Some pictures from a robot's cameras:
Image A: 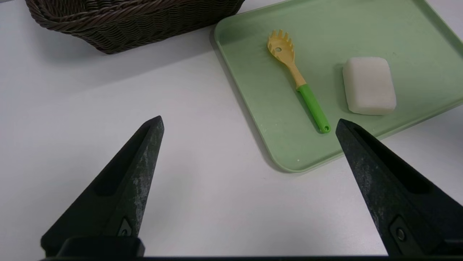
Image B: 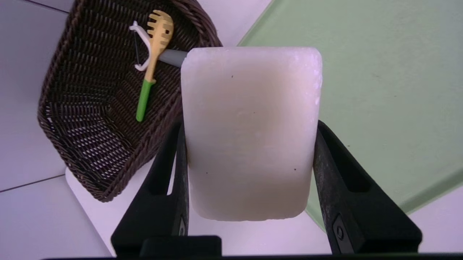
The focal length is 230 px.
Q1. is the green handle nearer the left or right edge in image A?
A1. Right

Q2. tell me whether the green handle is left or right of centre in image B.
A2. Left

